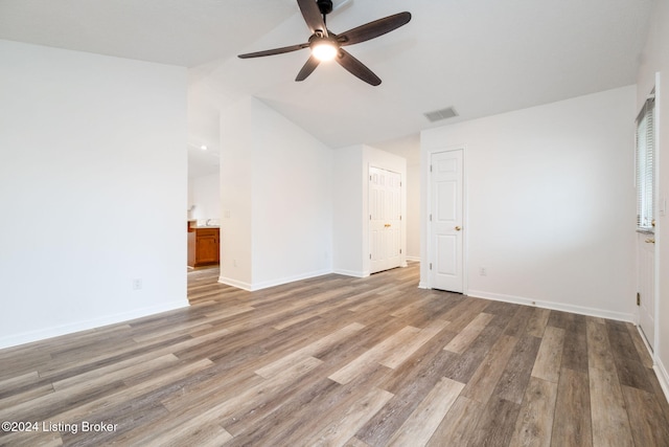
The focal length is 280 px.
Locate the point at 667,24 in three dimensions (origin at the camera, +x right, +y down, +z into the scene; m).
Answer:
(2.26, -1.35, 1.89)

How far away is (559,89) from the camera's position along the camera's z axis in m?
3.22

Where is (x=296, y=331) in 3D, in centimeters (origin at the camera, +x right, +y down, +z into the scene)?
(-39, 109, 282)

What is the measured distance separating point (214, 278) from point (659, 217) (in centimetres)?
578

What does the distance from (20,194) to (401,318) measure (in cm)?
397

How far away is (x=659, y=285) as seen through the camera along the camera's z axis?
201 centimetres

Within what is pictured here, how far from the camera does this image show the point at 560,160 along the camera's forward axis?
11.2 ft

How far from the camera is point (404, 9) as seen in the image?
2.58 metres

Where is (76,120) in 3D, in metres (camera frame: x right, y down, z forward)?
(-2.66, -1.06, 2.88)

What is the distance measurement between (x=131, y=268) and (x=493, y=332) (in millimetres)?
4009

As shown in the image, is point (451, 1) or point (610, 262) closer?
point (451, 1)

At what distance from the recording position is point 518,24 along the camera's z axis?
252 centimetres

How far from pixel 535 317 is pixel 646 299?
92 cm

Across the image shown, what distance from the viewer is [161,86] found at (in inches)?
135

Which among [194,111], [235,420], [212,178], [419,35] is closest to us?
[235,420]

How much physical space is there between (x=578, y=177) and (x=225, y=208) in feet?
16.8

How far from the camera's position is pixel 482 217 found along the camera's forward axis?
399cm

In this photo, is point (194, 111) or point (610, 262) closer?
point (610, 262)

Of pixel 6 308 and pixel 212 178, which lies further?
pixel 212 178

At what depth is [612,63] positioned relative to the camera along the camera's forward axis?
277cm

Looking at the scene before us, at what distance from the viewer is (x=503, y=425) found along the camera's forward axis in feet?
5.03

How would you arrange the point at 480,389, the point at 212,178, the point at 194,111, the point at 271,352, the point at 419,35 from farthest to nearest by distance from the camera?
1. the point at 212,178
2. the point at 194,111
3. the point at 419,35
4. the point at 271,352
5. the point at 480,389

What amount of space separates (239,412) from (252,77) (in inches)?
156
